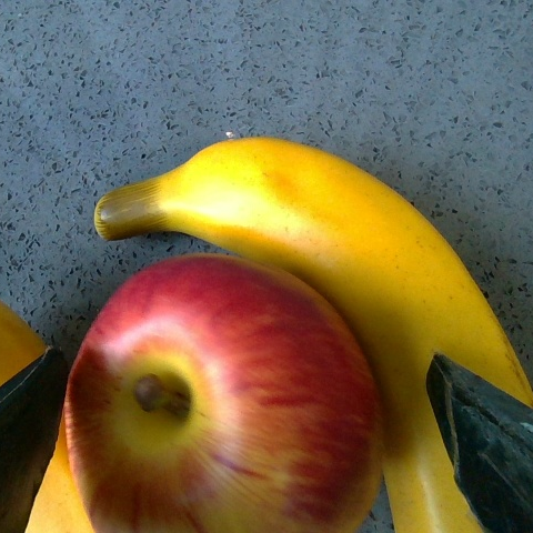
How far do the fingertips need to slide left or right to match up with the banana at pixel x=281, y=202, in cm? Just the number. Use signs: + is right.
1.4
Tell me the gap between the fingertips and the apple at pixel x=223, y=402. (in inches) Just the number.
0.9
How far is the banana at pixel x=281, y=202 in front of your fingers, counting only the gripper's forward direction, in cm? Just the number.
4.2
